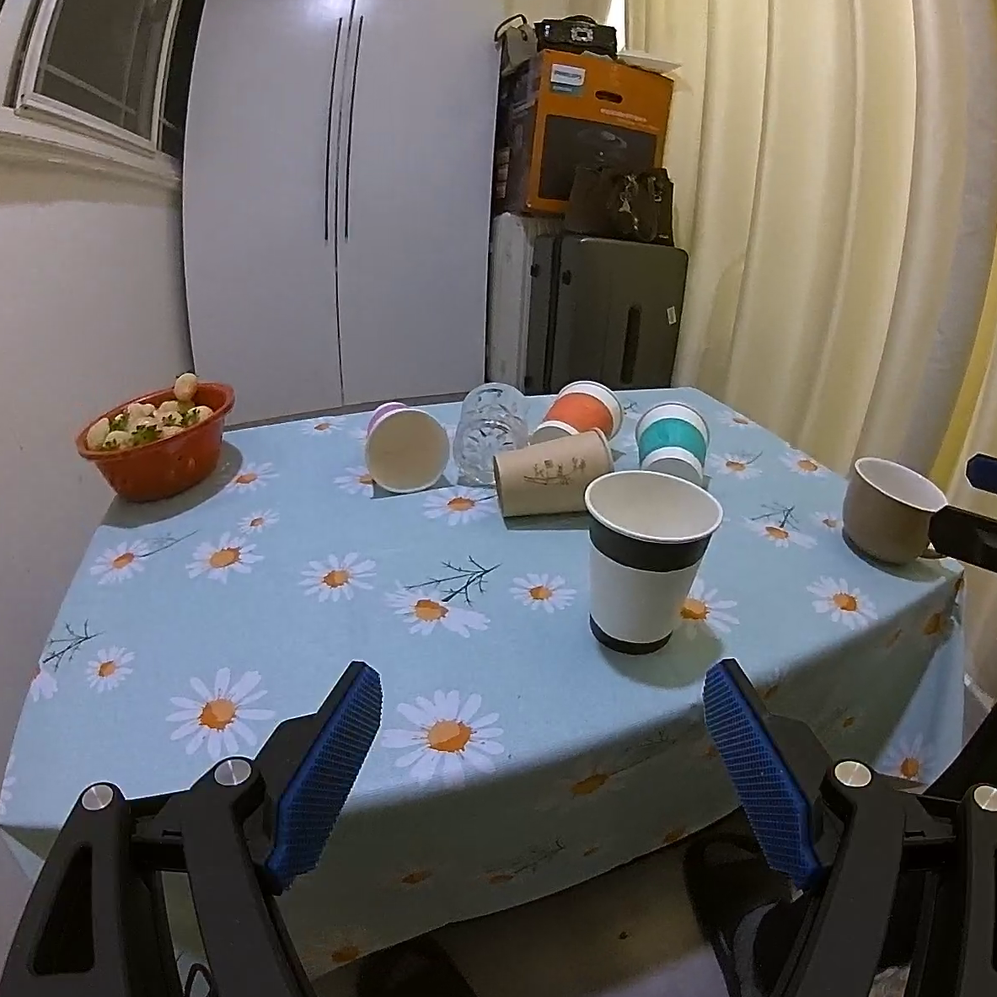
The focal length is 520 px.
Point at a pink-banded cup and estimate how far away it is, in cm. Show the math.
Position in the image: (404, 446)
Opposite edges: (364, 447), (450, 447)
Span in pixels = 450 - 364 = 86 px
Real span ≈ 7.6 cm
Depth = focal length * real span / span in pixels = 520 * 7.6 / 86 = 46.0 cm
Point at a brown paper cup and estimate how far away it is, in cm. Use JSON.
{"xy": [553, 480], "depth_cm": 39.8}
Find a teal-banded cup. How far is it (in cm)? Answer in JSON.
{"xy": [671, 440], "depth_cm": 44.2}
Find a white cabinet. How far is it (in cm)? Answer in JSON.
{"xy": [340, 182], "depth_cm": 123.4}
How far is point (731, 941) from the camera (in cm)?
42.1
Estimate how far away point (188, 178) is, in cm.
100.8
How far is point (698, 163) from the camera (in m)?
1.157
